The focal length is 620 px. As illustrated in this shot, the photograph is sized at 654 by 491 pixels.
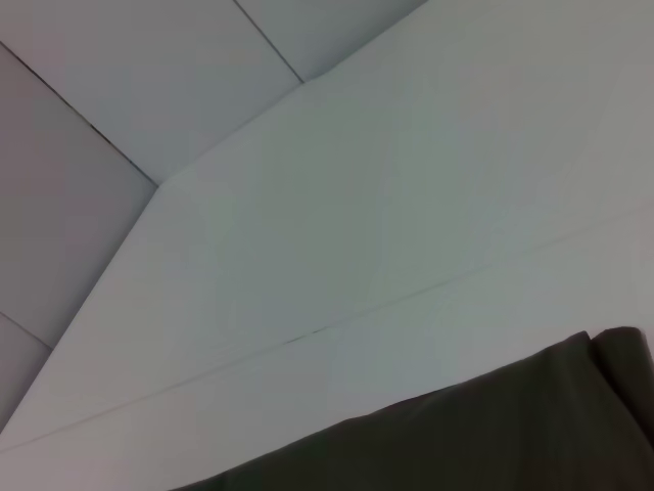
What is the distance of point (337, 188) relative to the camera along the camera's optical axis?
0.637 meters

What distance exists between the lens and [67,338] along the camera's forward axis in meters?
0.942

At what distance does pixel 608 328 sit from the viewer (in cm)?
29.5

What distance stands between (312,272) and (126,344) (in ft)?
1.061

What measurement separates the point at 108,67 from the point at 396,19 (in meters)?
0.491

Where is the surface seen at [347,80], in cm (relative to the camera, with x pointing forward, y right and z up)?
(87.4, 2.1, 23.5)

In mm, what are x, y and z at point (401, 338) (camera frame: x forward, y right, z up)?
(397, 43, -58)

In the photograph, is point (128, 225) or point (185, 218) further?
point (128, 225)

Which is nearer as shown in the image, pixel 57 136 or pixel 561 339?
pixel 561 339

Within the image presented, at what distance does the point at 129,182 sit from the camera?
117.7 centimetres

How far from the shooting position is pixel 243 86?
102.8 cm

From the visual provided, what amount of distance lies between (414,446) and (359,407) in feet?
0.195

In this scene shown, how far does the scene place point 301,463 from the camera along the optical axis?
1.248 feet

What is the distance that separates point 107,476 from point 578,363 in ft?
1.417

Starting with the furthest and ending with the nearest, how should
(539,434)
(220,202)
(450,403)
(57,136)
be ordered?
(57,136), (220,202), (450,403), (539,434)

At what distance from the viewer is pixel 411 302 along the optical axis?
0.417 metres

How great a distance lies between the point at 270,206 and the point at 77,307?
1.517ft

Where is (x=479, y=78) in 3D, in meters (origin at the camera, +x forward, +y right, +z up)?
(0.587, 0.138, 0.159)

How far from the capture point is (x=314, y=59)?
972 mm

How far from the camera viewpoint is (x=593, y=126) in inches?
16.37

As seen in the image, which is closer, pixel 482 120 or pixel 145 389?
pixel 482 120

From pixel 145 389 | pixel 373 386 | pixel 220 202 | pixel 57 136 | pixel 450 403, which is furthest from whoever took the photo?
pixel 57 136

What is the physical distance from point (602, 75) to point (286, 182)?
1.302ft
